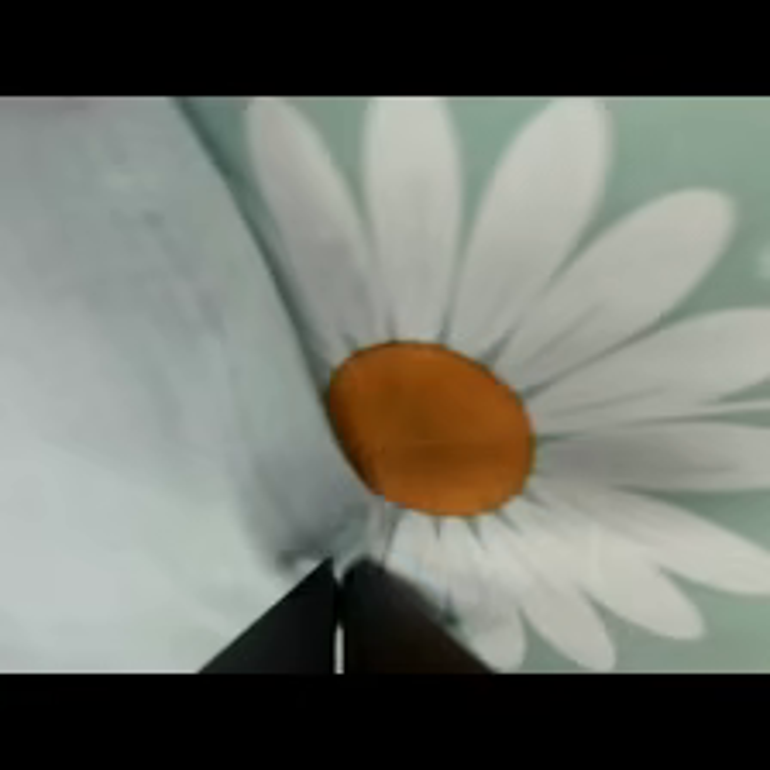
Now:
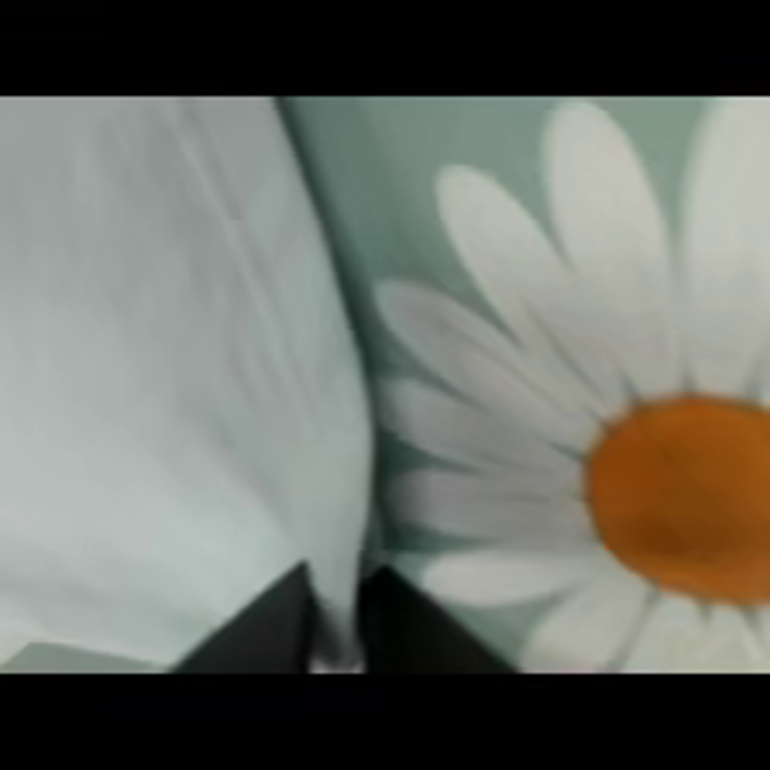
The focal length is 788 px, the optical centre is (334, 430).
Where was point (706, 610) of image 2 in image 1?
[442, 520]
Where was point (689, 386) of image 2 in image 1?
[396, 335]
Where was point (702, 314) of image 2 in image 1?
[394, 276]
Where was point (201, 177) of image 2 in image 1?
out of view
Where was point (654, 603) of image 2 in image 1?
[405, 518]
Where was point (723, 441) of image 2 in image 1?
[428, 379]
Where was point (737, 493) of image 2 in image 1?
[445, 421]
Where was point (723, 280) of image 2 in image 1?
[403, 248]
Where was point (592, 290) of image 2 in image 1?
[313, 258]
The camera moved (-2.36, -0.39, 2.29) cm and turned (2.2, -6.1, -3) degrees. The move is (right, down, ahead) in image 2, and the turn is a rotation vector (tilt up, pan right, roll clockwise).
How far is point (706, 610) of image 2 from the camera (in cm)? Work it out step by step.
Same point in image 1: (442, 520)
Lens distortion: small
Without the rotation = (442, 520) rotated by (-2.2, 6.1, 3) degrees = (524, 561)
Parallax in x = 524 − 706 = -182 px
Pixels from centre = 524 − 334 = 190 px
Depth = (focal length × move right − pixels from centre × move ahead) / parallax = (788 × (-2.36) − 190 × 2.29) / (-182) = (-1859.68 − 435.1) / (-182) = -2294.78 / (-182) = 12.6 cm
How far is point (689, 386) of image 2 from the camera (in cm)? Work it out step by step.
Same point in image 1: (396, 335)
Lens distortion: small
Without the rotation = (396, 335) rotated by (-2.2, 6.1, 3) degrees = (485, 370)
Parallax in x = 485 − 689 = -204 px
Pixels from centre = 485 − 334 = 151 px
Depth = (focal length × move right − pixels from centre × move ahead) / parallax = (788 × (-2.36) − 151 × 2.29) / (-204) = (-1859.68 − 345.79) / (-204) = -2205.47 / (-204) = 10.8 cm
